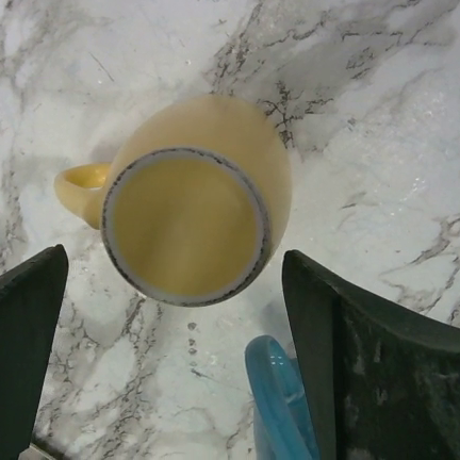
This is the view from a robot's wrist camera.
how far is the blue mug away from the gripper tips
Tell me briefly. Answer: Around 105 mm to the blue mug.
